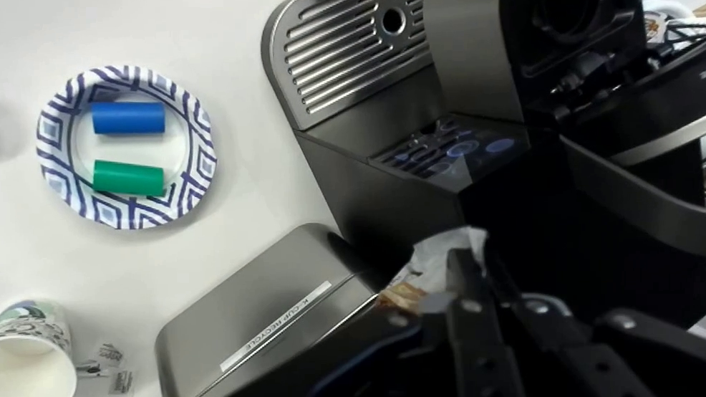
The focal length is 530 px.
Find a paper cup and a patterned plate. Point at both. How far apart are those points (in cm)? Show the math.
Paper cup: pixel (14, 375), depth ≈ 48.7 cm
Patterned plate: pixel (125, 211), depth ≈ 50.8 cm
Gap across the image ≈ 17.8 cm
Depth gap = 50.8 - 48.7 = 2.1 cm
Straight-line distance = √(gap across the image² + depth gap²) = √(17.8² + 2.1²) = 17.9 cm
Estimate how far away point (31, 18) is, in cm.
45.5
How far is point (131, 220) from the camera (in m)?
0.506
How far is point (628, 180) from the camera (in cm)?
29.4
